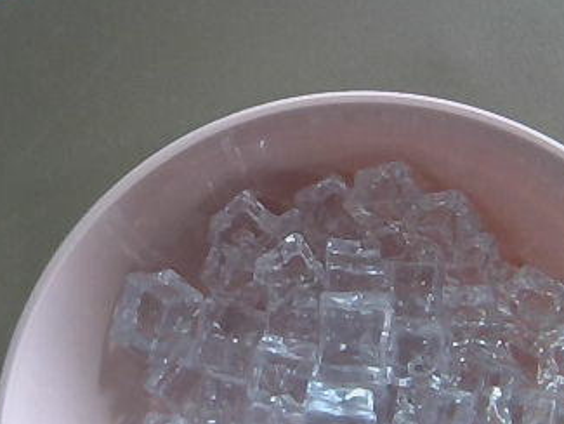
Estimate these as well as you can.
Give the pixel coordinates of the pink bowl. x=75, y=358
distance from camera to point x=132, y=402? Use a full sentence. From the lens, point x=132, y=402 is about 29 cm away.
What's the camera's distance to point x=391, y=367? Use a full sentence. The estimated depth of point x=391, y=367 from the camera is 27 cm.
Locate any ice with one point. x=351, y=376
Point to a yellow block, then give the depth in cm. I can't see the yellow block here.
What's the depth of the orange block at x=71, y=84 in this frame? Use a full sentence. I can't tell, because I don't see any orange block.
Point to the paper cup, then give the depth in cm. I can't spot any paper cup.
